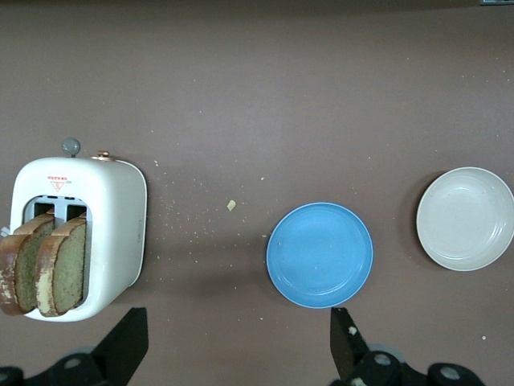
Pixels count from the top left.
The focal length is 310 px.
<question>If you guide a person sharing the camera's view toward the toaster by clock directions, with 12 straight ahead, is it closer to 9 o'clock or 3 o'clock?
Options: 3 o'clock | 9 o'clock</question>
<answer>9 o'clock</answer>
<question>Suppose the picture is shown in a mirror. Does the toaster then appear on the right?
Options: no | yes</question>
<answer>yes</answer>
